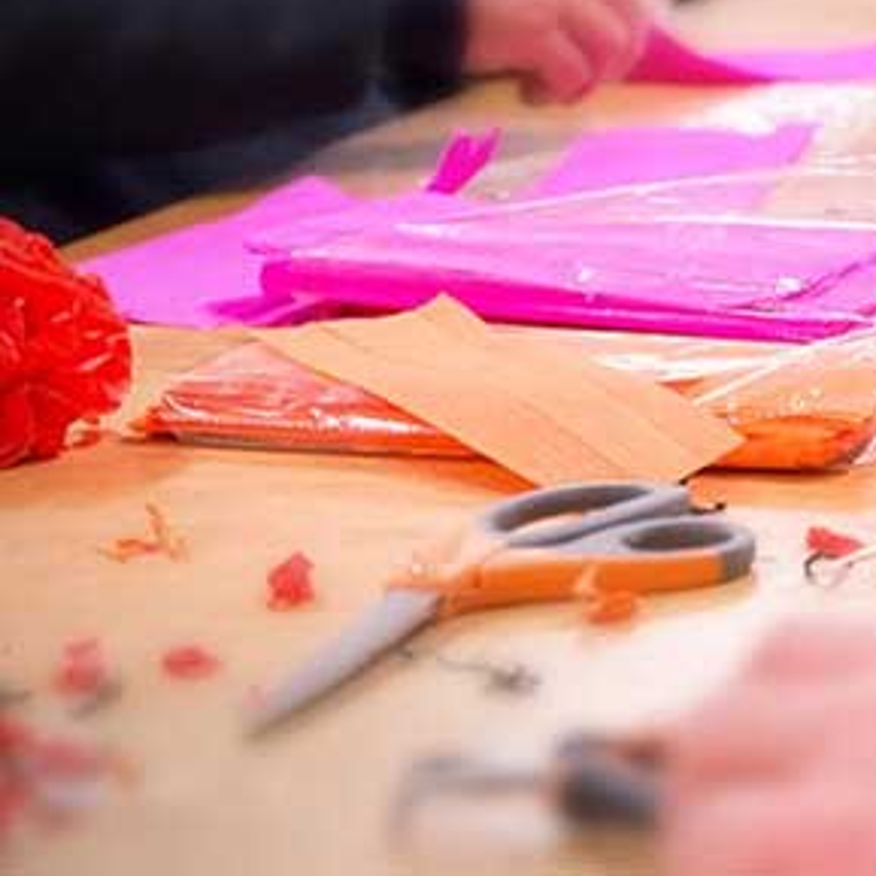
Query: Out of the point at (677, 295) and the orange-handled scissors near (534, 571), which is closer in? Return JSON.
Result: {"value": "orange-handled scissors near (534, 571)"}
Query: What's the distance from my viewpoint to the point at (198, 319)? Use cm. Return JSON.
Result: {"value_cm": 154.2}
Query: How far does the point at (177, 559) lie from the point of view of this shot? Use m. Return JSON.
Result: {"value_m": 1.291}
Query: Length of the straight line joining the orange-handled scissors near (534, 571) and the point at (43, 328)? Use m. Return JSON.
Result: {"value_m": 0.270}
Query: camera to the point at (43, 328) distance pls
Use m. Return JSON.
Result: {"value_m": 1.381}
